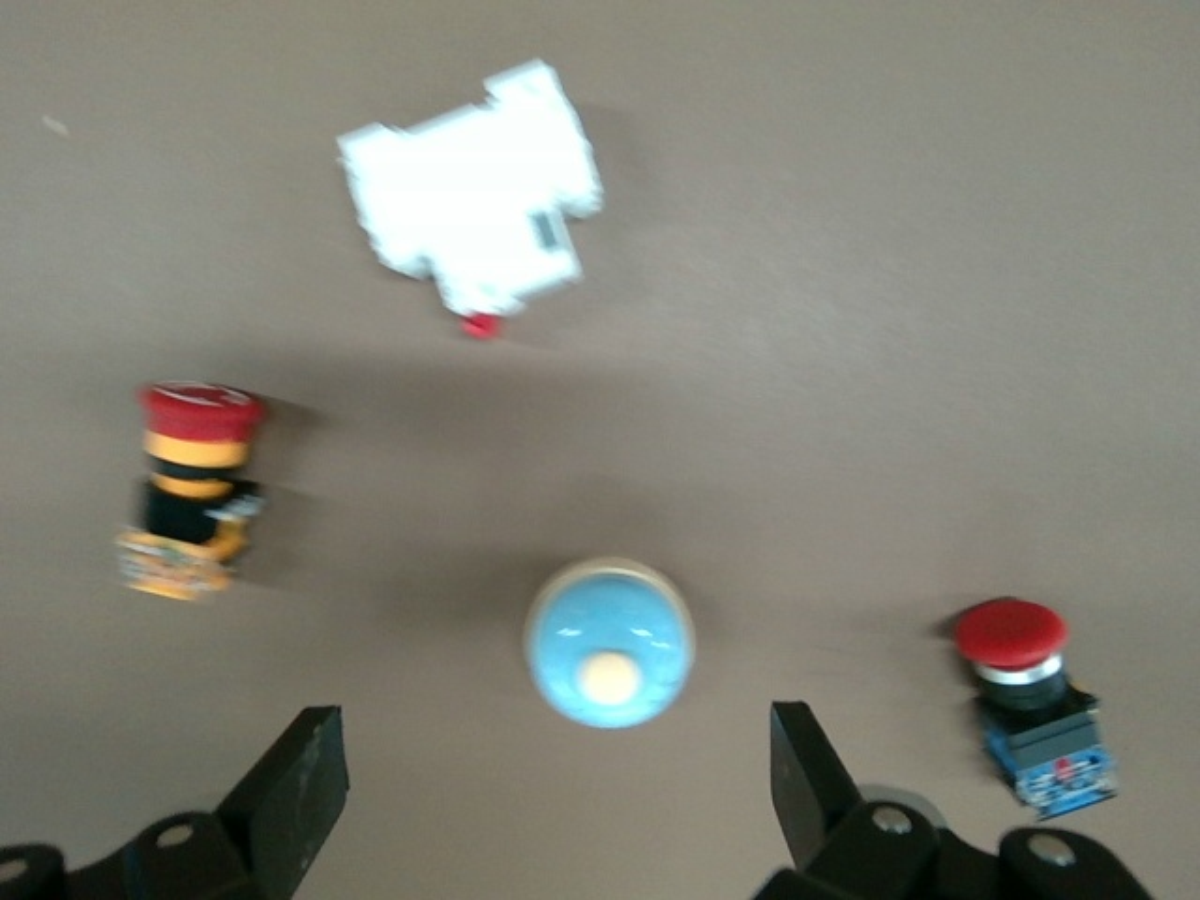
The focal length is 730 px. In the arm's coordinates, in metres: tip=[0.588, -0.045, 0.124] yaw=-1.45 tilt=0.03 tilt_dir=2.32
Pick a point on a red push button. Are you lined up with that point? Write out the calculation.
Red push button: at (1026, 705)
Spot straight below the gripper: (581, 558)
Gap right in the image ≈ 0.171 m
Gap up in the image ≈ -0.053 m
Image right, in the arm's axes = (cos(yaw), sin(yaw)) = (cos(-1.45), sin(-1.45)) = (0.121, -0.993)
Image up, in the arm's axes = (-sin(yaw), cos(yaw)) = (0.993, 0.121)
Move = gap right · image right + gap up · image up = 0.171 · (0.121, -0.993) + (-0.053) · (0.993, 0.121) = (-0.032, -0.176) m
New position = tip + move = (0.588, -0.045) + (-0.032, -0.176) = (0.556, -0.221) m
Length of the move = √((-0.032)² + (-0.176)²) = 0.179 m
Lined up (within 0.02 m)? 0.179 ≥ 0.02, so no
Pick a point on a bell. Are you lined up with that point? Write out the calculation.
Bell: at (608, 640)
Spot straight below the gripper: (581, 558)
Gap right in the image ≈ 0.011 m
Gap up in the image ≈ -0.024 m
Image right, in the arm's axes = (cos(yaw), sin(yaw)) = (cos(-1.45), sin(-1.45)) = (0.121, -0.993)
Image up, in the arm's axes = (-sin(yaw), cos(yaw)) = (0.993, 0.121)
Move = gap right · image right + gap up · image up = 0.011 · (0.121, -0.993) + (-0.024) · (0.993, 0.121) = (-0.023, -0.014) m
New position = tip + move = (0.588, -0.045) + (-0.023, -0.014) = (0.565, -0.059) m
Length of the move = √((-0.023)² + (-0.014)²) = 0.027 m
Lined up (within 0.02 m)? 0.027 ≥ 0.02, so no
